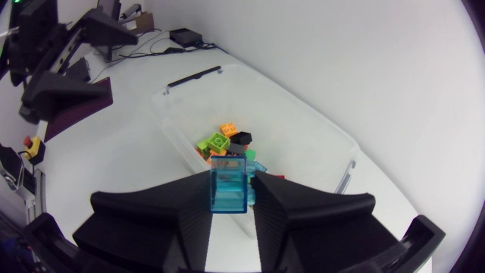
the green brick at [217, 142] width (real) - 3.8 cm
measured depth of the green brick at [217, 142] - 34.5 cm
